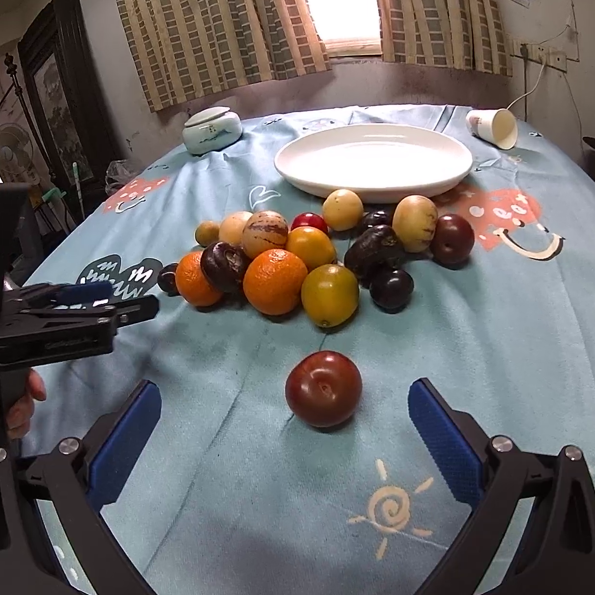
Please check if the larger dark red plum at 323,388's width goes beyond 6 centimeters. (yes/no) No
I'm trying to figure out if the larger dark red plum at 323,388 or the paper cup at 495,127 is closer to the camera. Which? The larger dark red plum
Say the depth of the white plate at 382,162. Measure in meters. 0.358 meters
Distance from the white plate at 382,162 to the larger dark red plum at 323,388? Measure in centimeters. 33.6 centimeters
